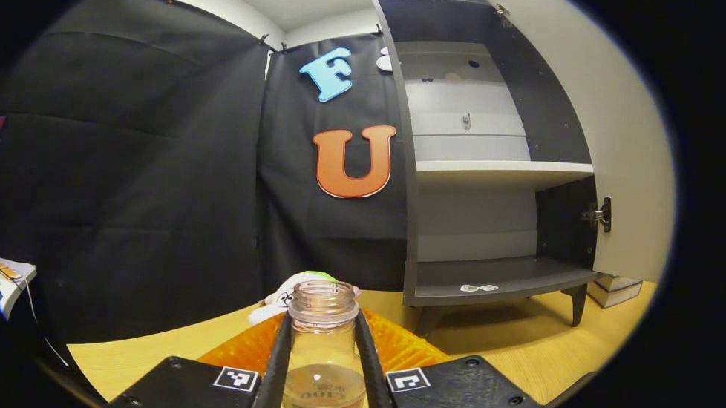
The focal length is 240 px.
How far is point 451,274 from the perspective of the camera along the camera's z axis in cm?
41.6

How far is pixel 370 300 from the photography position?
2.057 ft

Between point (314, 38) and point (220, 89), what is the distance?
2.541ft

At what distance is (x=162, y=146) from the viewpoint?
1.852 feet

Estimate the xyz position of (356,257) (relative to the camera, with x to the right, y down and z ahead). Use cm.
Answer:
(-1.9, 20.5, 78.0)

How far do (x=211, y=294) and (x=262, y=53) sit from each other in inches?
51.44

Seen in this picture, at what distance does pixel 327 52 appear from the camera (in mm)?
955

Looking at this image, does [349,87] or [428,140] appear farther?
[349,87]

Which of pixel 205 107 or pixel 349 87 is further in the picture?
pixel 349 87

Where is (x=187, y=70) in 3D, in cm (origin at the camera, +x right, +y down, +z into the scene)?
(-64.6, -59.6, 58.4)

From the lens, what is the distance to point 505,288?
11.57 inches

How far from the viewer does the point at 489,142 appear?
56.8cm

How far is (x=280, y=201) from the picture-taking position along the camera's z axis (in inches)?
33.81

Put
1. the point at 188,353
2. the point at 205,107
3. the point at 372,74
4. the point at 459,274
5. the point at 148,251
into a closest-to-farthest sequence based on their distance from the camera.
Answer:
1. the point at 188,353
2. the point at 459,274
3. the point at 148,251
4. the point at 205,107
5. the point at 372,74

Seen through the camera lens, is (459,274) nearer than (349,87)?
Yes

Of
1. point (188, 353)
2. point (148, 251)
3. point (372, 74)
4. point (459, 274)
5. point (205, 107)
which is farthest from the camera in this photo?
point (372, 74)

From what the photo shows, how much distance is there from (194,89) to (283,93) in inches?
16.22

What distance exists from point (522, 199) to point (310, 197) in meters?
0.691

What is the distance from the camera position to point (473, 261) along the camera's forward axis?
52.2 cm

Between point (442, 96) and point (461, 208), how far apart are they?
36.5 cm

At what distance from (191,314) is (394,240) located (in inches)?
30.92

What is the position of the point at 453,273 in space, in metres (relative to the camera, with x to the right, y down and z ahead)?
(0.181, 0.152, 0.428)

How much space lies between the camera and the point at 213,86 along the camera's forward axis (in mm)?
705
